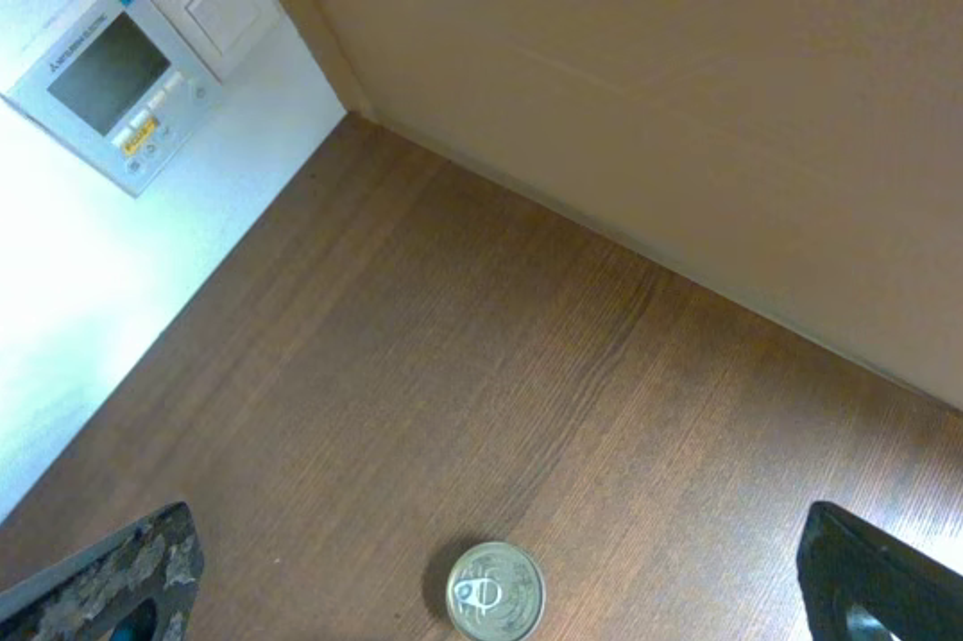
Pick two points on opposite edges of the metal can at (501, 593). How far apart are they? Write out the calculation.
Physical size ≈ 7.6 cm
Endpoints: (446, 593), (545, 593)
Apparent size = 545 − 446 = 99 px
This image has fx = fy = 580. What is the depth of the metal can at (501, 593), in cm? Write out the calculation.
Distance = focal length × physical size ÷ apparent size = 580 × 7.6 ÷ 99 = 44.5 cm
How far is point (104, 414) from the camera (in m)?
0.587
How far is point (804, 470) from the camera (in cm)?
47.1
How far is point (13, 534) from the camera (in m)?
0.555
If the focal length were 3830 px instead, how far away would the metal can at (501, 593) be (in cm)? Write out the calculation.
Distance = focal length × physical size ÷ apparent size = 3830 × 7.6 ÷ 99 = 294.0 cm
